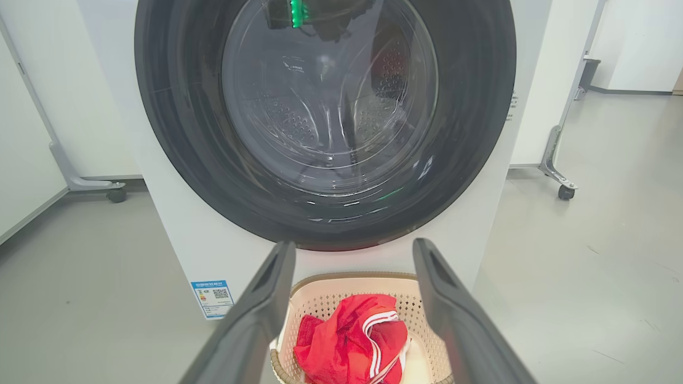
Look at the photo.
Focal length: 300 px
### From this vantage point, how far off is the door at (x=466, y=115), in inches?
15.2in

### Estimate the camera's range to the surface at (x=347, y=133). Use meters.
0.465m

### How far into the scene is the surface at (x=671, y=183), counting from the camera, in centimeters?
111.6cm

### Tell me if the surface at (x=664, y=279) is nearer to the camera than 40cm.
no

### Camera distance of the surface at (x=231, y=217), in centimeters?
44.5cm

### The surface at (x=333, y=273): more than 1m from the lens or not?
no

